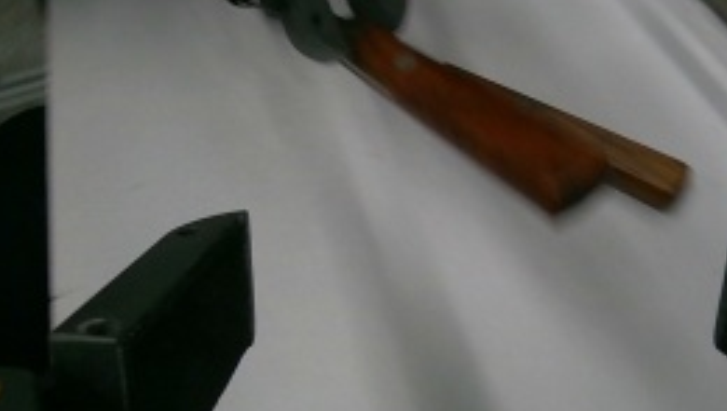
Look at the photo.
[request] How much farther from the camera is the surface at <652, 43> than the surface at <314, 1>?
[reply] 2.7 inches.
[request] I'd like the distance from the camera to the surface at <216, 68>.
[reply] 10.2 inches.
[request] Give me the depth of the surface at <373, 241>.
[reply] 7.8 inches.
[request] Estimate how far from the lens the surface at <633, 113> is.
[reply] 8.3 inches.
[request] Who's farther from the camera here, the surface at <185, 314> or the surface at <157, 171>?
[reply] The surface at <157, 171>.
